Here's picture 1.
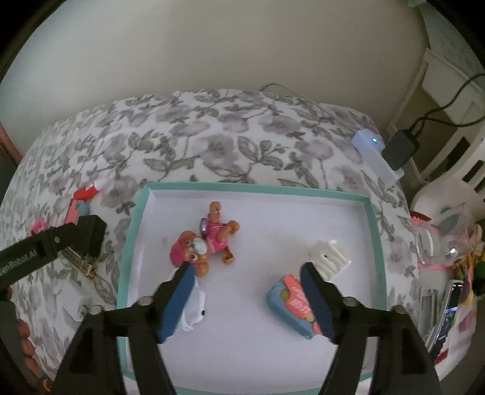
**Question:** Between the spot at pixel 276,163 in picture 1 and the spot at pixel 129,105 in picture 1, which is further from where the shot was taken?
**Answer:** the spot at pixel 129,105 in picture 1

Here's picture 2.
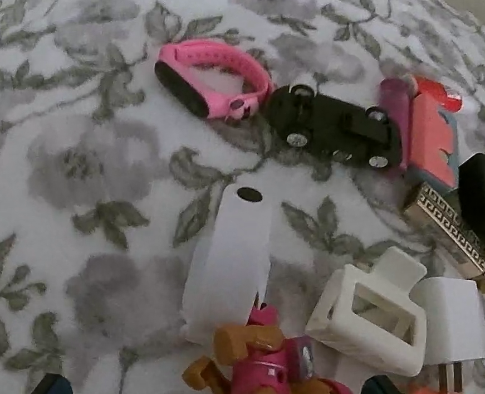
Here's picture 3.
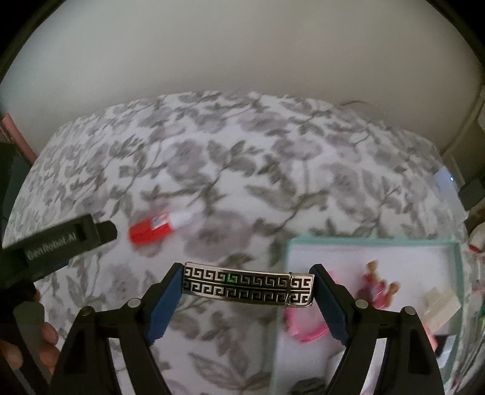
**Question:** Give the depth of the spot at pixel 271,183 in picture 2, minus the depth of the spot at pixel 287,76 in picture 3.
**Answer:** -12.6 centimeters

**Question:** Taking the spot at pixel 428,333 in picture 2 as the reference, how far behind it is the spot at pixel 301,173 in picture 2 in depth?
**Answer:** 4.6 centimeters

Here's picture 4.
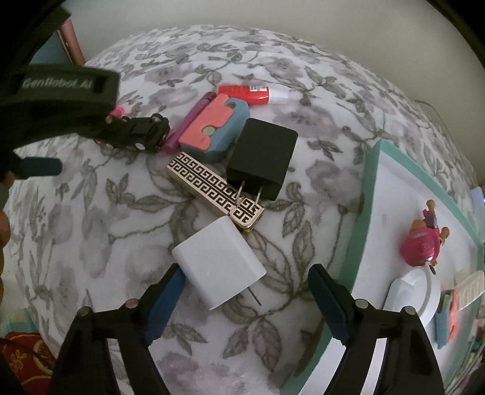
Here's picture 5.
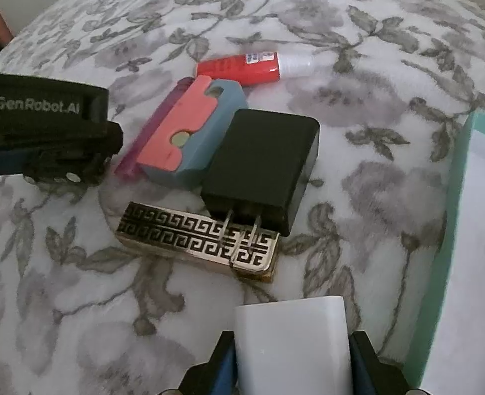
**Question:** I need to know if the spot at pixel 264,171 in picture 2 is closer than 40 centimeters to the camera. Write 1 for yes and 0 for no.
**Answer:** 1

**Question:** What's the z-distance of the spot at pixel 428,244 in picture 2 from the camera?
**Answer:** 18.4 centimeters

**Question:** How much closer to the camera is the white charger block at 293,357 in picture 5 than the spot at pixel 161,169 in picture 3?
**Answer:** 14.5 centimeters

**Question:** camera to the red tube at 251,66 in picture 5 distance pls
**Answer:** 18.6 centimeters

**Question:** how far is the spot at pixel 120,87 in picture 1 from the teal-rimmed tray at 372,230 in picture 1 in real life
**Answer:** 67.5 centimeters

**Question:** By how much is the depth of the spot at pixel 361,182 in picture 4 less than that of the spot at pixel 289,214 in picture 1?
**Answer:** 7.7 centimeters

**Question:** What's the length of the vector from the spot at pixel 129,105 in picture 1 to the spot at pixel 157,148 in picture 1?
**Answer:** 24.2 centimeters

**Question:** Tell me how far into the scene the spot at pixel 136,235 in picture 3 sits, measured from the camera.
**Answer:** 17.6 centimeters

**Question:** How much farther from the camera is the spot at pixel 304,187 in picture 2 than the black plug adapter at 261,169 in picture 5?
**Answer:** 5.0 centimeters

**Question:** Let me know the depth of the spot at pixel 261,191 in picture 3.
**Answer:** 21.4 centimeters

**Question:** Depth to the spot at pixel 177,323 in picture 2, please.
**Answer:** 13.9 centimeters

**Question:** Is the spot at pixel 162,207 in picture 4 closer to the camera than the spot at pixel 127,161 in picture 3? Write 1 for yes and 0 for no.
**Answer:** 1

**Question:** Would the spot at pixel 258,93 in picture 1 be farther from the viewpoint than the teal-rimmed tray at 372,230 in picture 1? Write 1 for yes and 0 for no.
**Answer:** 1

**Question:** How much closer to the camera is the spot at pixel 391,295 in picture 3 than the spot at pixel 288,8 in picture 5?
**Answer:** 12.6 centimeters

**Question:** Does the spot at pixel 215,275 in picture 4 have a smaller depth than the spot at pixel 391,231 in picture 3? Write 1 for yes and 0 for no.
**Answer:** 1

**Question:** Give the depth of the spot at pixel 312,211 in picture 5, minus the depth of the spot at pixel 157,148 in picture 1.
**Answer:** -13.0 centimeters

